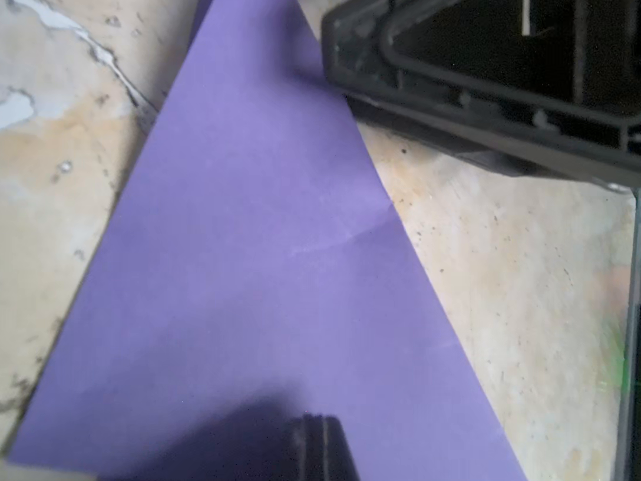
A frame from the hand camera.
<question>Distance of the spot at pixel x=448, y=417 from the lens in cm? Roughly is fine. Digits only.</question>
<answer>14</answer>
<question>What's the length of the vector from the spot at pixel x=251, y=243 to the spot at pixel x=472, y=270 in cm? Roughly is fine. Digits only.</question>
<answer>11</answer>
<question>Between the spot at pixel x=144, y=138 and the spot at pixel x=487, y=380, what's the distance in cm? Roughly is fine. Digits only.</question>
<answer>15</answer>
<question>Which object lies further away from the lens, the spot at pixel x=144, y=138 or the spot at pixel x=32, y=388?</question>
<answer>spot at pixel x=144, y=138</answer>
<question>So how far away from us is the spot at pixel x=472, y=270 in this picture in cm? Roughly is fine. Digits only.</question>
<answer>17</answer>
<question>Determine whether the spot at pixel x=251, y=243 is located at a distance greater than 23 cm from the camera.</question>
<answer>No</answer>
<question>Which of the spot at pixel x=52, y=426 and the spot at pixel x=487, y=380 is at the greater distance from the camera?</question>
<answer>spot at pixel x=487, y=380</answer>
